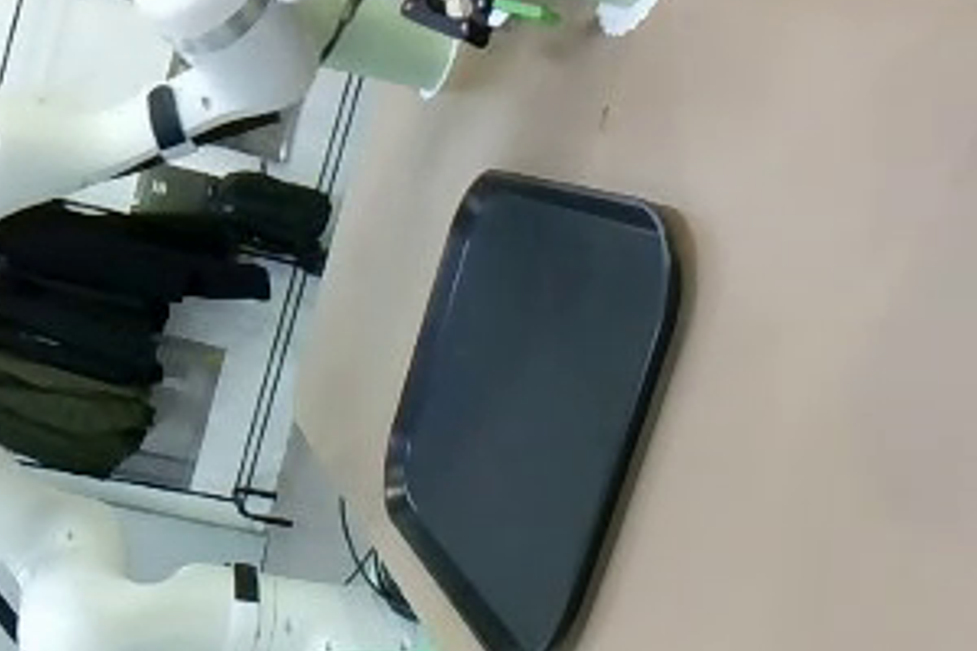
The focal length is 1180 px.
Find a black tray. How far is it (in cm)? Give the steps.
Pixel: (548, 327)
Endpoints: (462, 612), (589, 191)
Size in the image = √((589 - 462)² + (612 - 191)²) = 440 px
Physical size ≈ 26.4 cm
Distance from the camera = focal length · physical size / size in the image = 1180 · 26.4 / 440 = 70.8 cm
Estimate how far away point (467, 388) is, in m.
0.800
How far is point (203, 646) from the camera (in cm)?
112.0
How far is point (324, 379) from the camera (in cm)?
118.6
